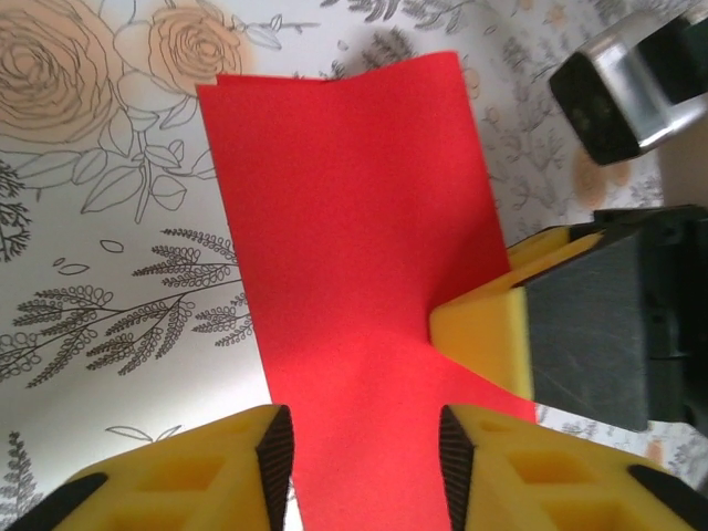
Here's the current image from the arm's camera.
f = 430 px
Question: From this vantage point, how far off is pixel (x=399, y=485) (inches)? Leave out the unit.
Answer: 6.2

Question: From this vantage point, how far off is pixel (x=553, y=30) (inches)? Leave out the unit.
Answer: 9.1

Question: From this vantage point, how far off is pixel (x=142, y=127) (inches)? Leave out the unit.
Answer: 4.6

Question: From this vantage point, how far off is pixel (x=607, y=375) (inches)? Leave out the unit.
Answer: 4.9

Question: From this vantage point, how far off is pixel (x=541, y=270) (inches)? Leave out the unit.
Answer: 5.1

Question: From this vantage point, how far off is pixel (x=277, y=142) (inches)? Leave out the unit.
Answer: 5.4

